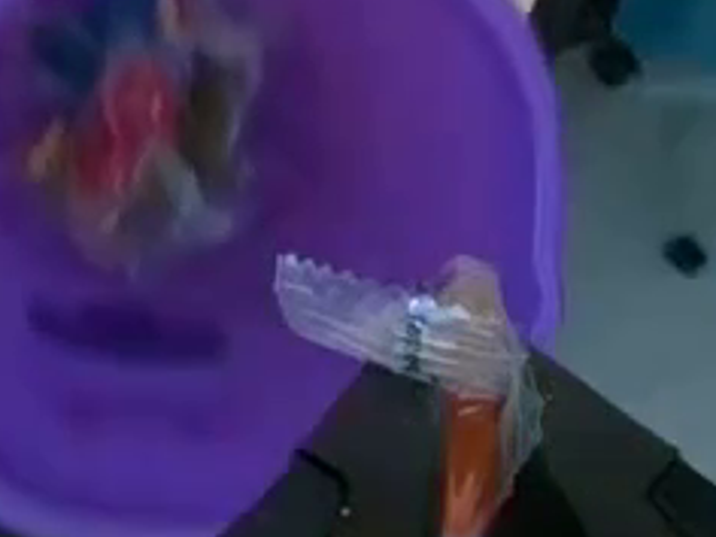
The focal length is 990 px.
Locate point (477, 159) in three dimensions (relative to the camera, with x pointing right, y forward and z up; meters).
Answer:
(0.032, 0.263, 0.029)

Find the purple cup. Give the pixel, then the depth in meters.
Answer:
(186, 195), 0.318 meters

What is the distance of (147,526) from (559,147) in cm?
14.3

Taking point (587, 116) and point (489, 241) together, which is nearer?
point (489, 241)

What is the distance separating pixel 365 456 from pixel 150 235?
0.255 meters

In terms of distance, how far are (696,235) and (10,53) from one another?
57.23 inches

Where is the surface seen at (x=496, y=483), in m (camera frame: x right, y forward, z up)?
(0.012, 0.089, -0.019)

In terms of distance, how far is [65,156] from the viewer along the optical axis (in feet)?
1.001

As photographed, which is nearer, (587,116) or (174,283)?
(174,283)

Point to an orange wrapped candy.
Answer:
(465,444)

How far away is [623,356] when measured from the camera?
1663 millimetres

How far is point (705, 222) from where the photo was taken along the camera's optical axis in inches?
62.57

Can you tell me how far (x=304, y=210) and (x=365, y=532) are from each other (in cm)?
26.4

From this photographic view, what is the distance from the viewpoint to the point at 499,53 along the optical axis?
0.229 m

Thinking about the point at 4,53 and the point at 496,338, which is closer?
the point at 496,338

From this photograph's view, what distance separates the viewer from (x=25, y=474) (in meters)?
0.237

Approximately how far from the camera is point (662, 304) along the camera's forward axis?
64.67 inches

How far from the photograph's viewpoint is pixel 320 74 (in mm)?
310

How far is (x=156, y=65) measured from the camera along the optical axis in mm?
297
